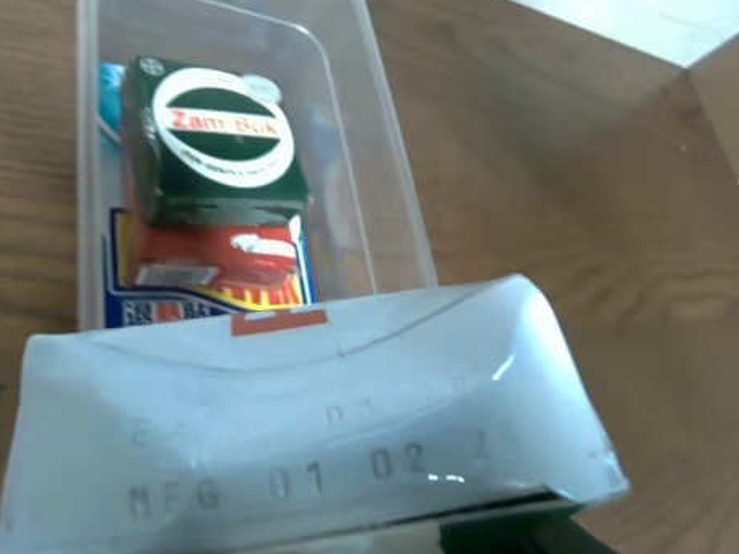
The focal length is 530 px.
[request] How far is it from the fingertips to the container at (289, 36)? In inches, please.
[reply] 9.5 inches.
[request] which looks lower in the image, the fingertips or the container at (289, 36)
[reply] The fingertips.
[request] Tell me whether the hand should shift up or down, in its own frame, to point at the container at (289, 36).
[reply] Up.
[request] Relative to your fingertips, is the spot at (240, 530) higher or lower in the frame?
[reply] Lower.
